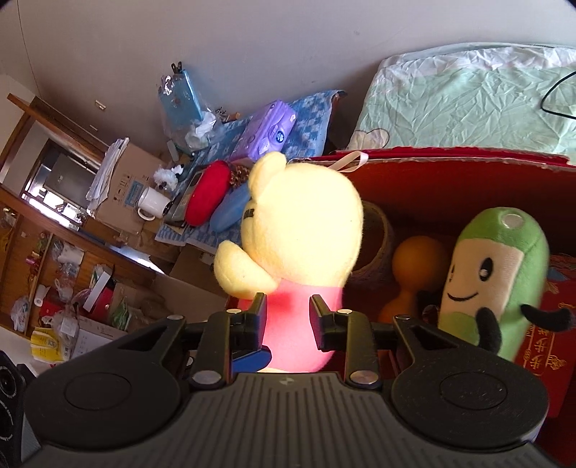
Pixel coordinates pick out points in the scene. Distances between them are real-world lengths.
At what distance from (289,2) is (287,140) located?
315mm

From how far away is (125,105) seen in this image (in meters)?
1.073

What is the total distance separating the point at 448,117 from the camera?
301mm

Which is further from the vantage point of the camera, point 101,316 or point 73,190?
point 73,190

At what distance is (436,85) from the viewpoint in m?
0.336

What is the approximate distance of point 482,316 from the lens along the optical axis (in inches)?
3.96

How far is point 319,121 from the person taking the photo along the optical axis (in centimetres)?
49.8

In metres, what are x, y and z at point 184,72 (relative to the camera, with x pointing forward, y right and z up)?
(0.680, -0.320, 0.499)

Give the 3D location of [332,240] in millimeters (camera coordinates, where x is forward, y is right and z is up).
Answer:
(181, 30, -5)

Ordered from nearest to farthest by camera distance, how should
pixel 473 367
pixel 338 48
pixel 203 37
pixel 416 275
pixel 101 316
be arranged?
pixel 473 367, pixel 416 275, pixel 338 48, pixel 203 37, pixel 101 316

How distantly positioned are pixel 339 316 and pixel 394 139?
325 mm

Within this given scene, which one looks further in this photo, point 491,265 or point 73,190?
point 73,190

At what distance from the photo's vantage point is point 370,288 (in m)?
0.253

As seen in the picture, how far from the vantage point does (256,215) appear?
175 mm

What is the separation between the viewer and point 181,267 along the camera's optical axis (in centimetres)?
120.6

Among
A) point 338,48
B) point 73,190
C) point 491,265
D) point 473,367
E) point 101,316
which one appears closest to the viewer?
point 473,367

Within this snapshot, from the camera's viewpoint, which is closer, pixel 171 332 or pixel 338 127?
pixel 171 332

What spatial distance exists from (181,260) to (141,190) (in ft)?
1.245

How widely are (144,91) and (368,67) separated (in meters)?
0.913

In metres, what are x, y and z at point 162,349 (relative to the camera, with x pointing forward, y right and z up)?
(0.064, -0.035, -0.032)

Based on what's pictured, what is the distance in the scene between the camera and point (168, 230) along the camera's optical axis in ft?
2.410

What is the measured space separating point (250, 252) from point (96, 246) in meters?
2.473

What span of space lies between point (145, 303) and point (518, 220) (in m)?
2.193
